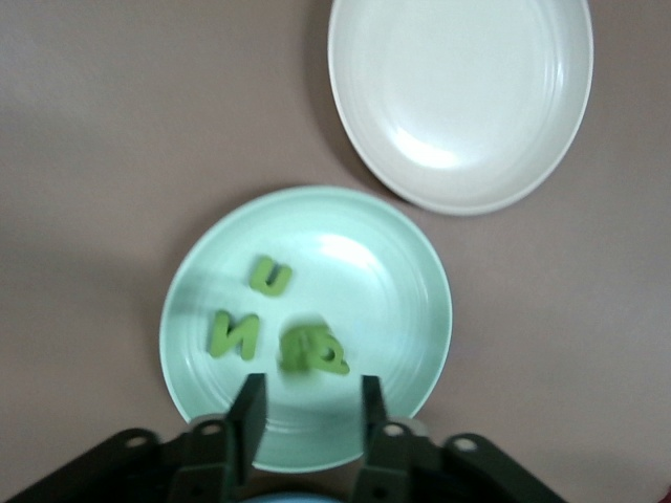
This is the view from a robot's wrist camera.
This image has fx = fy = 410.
The axial distance from the jaws to the plate located at (462, 94) is 14.2 cm.
In the gripper's camera frame, the direction toward the plate located at (462, 94) is up.
Taken left-right from the claw, the plate located at (462, 94) is located 9.9 cm right.
